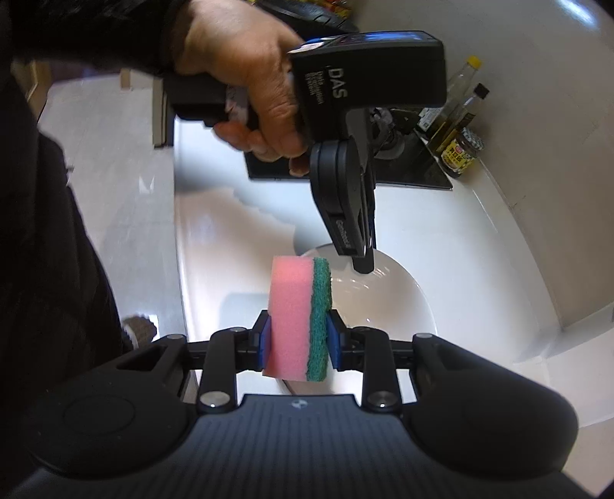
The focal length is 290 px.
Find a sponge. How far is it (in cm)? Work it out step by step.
Location: (299, 297)
Endpoints: (295, 380), (303, 257)
Apparent span = sqrt((303 - 295)^2 + (380 - 257)^2) = 123 px
True span: about 6.0 cm
Distance = focal length * true span / apparent span = 290 * 6.0 / 123 = 14.1 cm
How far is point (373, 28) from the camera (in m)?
0.728
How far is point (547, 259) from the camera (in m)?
0.406
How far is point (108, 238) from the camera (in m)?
1.033
